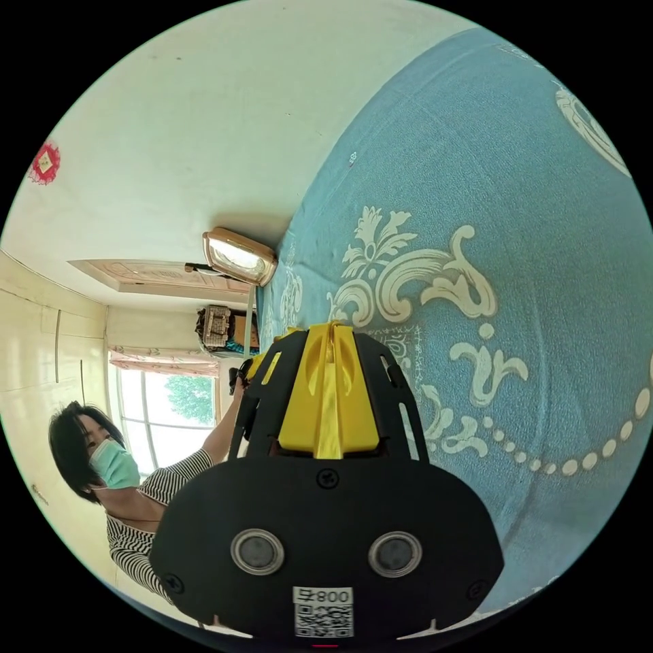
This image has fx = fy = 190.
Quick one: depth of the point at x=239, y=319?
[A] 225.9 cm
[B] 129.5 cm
[A] 225.9 cm
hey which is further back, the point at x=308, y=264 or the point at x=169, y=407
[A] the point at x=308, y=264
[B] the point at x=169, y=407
[B] the point at x=169, y=407
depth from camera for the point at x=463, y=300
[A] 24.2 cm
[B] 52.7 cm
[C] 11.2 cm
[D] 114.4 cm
[C] 11.2 cm
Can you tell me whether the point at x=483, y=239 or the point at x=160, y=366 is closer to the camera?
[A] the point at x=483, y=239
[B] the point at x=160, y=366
[A] the point at x=483, y=239
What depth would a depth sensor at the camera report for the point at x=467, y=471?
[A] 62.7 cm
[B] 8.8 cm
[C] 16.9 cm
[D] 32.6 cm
[B] 8.8 cm
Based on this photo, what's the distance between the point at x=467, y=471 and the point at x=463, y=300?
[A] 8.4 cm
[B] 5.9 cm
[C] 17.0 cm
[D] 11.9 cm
[D] 11.9 cm
